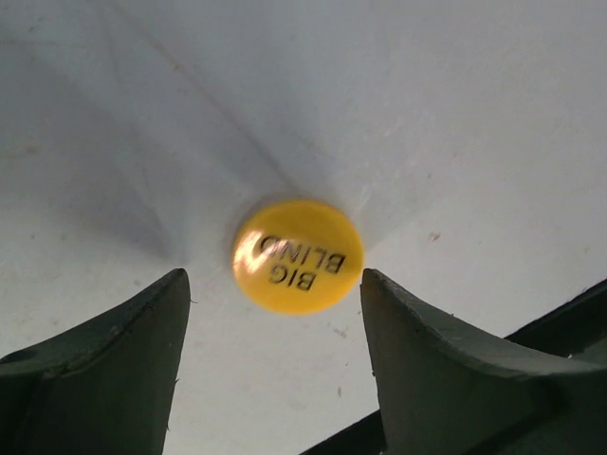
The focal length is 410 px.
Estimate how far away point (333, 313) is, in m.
0.174
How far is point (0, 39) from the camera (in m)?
0.116
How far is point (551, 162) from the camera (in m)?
0.144
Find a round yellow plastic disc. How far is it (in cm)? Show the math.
Location: (297, 256)
Opposite edges: (232, 256), (362, 256)
Size in pixels = 362 - 232 = 130 px
Physical size: about 4.9 cm
Distance = focal length * physical size / size in pixels = 410 * 4.9 / 130 = 15.5 cm
